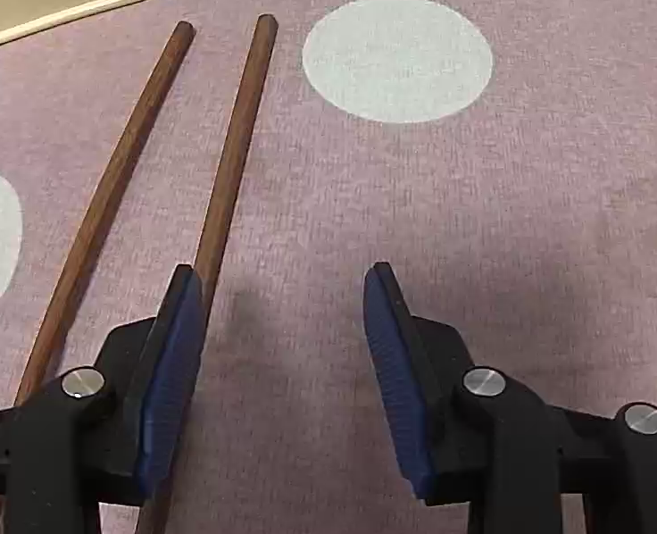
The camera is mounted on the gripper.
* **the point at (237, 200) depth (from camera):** 170 mm
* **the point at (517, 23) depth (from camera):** 195 mm
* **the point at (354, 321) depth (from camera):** 151 mm
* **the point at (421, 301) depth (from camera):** 152 mm
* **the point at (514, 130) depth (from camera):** 173 mm
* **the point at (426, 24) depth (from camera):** 198 mm
